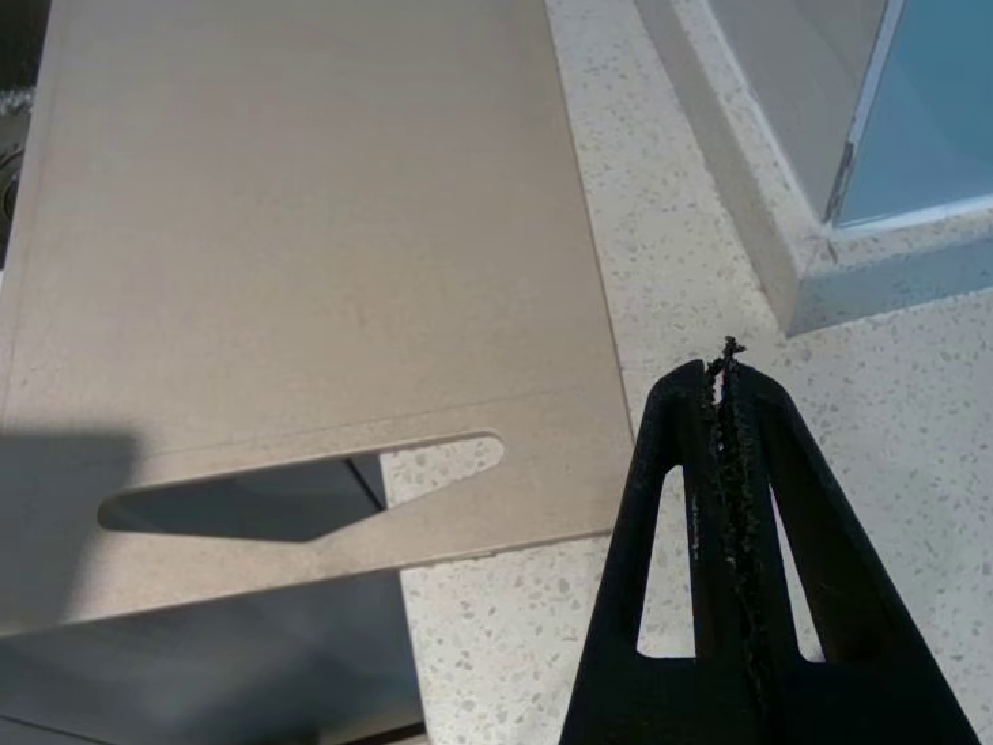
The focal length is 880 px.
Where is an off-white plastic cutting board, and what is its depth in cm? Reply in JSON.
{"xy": [299, 286], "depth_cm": 38.8}
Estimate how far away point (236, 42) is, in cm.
46.3
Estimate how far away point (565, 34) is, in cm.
45.5
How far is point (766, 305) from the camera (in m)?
0.377
